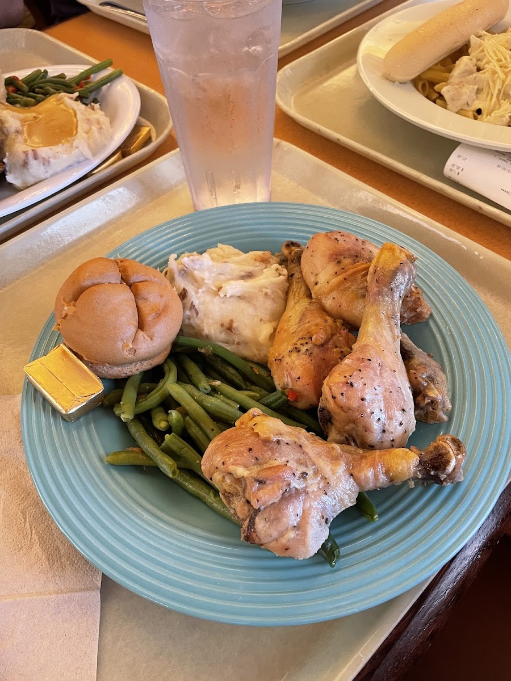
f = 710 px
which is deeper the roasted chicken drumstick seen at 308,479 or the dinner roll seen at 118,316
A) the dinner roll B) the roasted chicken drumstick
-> A
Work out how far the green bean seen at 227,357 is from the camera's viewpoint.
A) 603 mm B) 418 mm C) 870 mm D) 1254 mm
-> B
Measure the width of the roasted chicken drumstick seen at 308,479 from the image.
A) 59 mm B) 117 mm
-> A
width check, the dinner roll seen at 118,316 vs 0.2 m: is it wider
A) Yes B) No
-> B
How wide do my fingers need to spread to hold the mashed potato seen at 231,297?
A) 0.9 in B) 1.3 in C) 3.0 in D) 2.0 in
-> C
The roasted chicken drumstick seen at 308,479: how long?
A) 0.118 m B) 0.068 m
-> A
